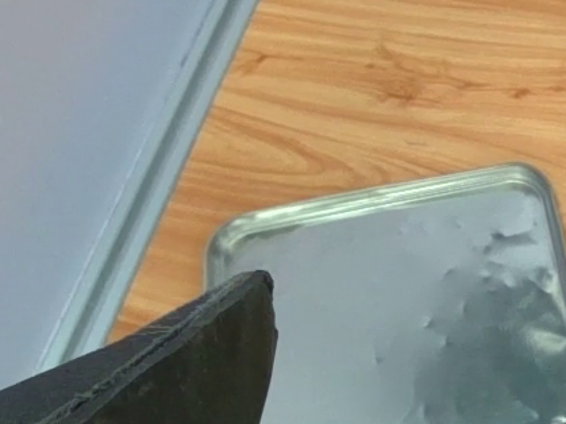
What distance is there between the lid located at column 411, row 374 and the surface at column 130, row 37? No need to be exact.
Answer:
approx. 27 cm
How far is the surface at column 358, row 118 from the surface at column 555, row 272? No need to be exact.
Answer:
approx. 15 cm
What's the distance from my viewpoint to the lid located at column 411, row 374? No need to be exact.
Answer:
approx. 44 cm
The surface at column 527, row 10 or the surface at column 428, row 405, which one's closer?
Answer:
the surface at column 428, row 405
